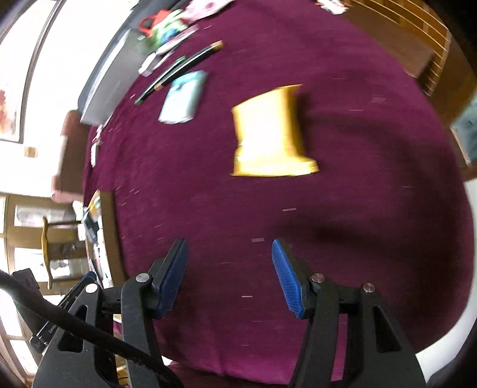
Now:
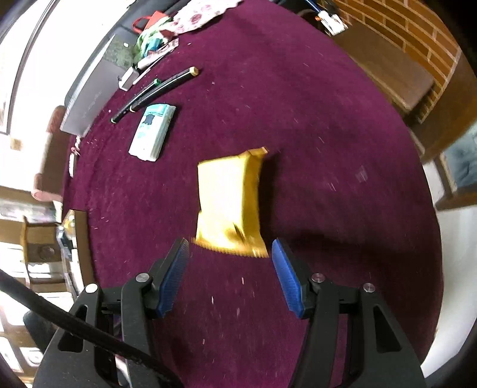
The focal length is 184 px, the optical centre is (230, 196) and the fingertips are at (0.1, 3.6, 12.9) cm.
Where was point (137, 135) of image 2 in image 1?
[168, 103]
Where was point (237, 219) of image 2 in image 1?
[279, 140]
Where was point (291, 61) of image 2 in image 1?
[305, 29]
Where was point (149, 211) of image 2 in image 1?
[184, 168]
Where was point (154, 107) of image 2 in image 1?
[185, 76]
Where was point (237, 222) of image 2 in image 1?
[279, 142]
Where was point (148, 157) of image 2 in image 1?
[183, 118]
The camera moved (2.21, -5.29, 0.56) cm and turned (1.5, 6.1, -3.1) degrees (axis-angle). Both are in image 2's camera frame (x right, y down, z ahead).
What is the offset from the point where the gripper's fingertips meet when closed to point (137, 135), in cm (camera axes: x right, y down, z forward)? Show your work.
Match in image 1: (168, 103)
Lens distortion: too large to triangulate
Depth ≈ 21.2 cm
Right of the camera ≈ -12.3 cm
Down from the camera ≈ -8.1 cm
From the fingertips = (right, down, depth) − fingertips = (-12.3, -8.1, 21.2) − (0.1, 3.6, 12.9) = (-12.4, -11.7, 8.3) cm
Would the fingertips close on that exact spot? no
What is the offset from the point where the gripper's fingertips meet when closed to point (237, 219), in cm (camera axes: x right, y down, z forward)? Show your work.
Match in image 1: (279, 140)
Lens distortion: small
Corrected for the turn = (279, 140) rotated by (-1.5, -6.1, 3.1) degrees = (261, 149)
Parallax in y = 149 − 219 = -70 px
Pixels from centre = 149 − 196 = -47 px
Depth = (focal length × move down − pixels from centre × move ahead) / parallax = (184 × (-5.29) − (-47) × 0.56) / (-70) = (-973.36 − (-26.32)) / (-70) = -947.04 / (-70) = 13.5 cm
Right of the camera = (x − centre x) × depth / focal length = (237 − 230) × 13.5 / 184 = 0.5 cm
Down from the camera = (y − centre y) × depth / focal length = (219 − 196) × 13.5 / 184 = 1.7 cm
From the fingertips = (right, down, depth) − fingertips = (0.5, 1.7, 13.5) − (0.1, 3.6, 12.9) = (0.4, -1.9, 0.6) cm
Would the fingertips close on that exact spot? maybe
